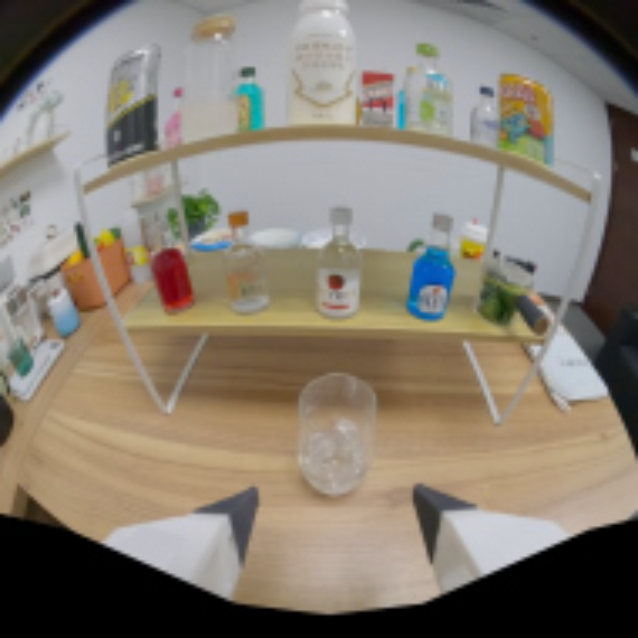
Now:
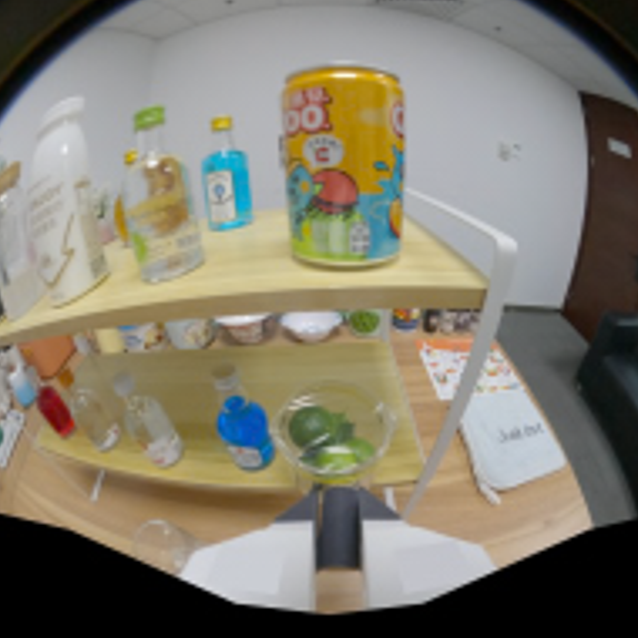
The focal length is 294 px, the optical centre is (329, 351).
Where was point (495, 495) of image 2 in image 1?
[565, 403]
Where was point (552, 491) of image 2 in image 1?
[601, 413]
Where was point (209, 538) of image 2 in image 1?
[328, 434]
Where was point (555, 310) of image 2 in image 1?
[576, 303]
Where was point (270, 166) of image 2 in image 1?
hidden
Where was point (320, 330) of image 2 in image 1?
hidden
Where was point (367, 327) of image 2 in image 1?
hidden
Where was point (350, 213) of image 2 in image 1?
[542, 141]
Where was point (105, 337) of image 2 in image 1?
hidden
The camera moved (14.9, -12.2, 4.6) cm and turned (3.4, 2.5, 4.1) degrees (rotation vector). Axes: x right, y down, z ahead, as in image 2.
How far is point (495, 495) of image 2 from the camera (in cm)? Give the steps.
Same point in image 1: (565, 403)
Lens distortion: too large to triangulate
Estimated depth ~ 32.7 cm
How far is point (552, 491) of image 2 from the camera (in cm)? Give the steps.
Same point in image 1: (601, 413)
Lens distortion: too large to triangulate
Estimated depth ~ 31.9 cm
